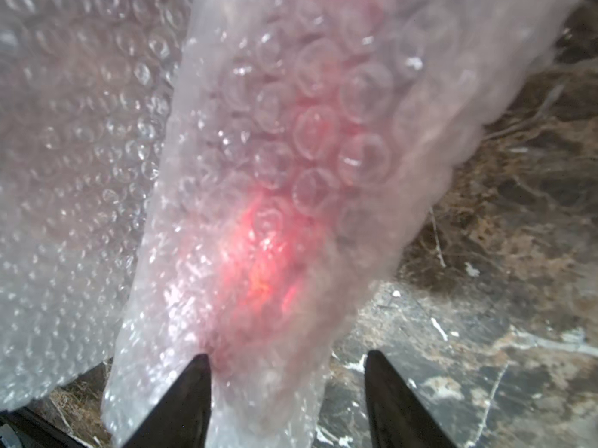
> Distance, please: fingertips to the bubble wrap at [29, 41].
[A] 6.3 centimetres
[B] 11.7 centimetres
B
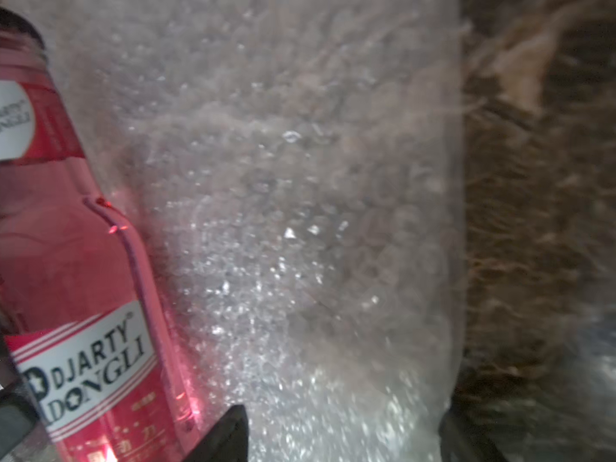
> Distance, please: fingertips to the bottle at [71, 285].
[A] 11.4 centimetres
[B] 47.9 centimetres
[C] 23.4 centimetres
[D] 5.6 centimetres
A
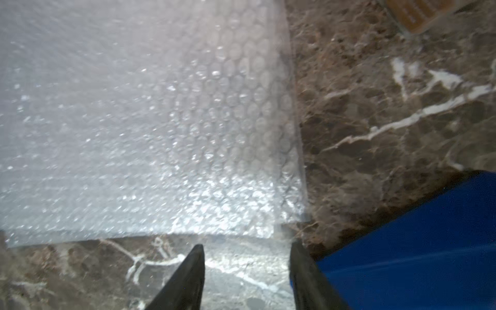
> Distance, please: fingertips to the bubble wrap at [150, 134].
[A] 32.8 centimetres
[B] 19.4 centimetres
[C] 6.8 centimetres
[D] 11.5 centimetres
D
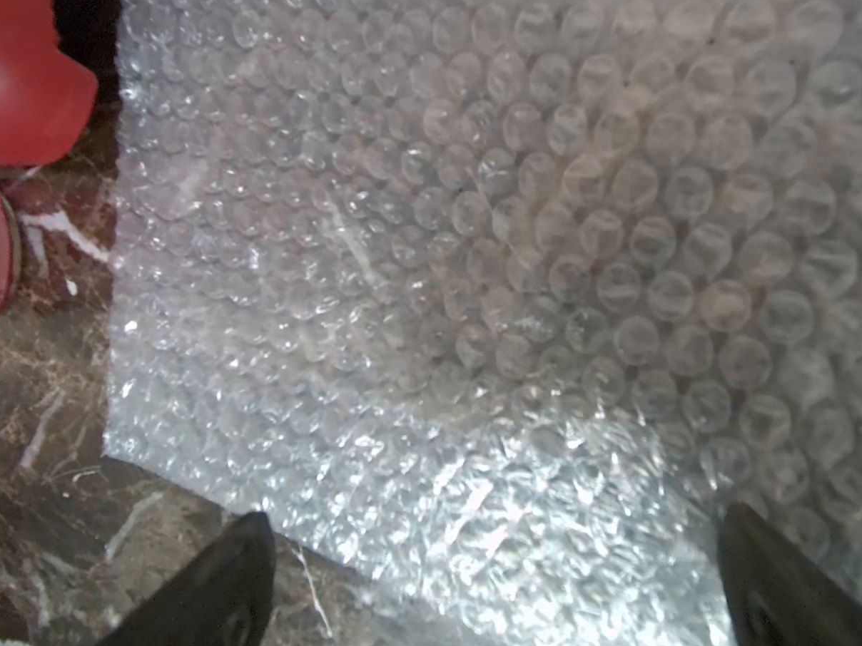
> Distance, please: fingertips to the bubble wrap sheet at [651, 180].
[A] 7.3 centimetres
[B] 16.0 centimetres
A
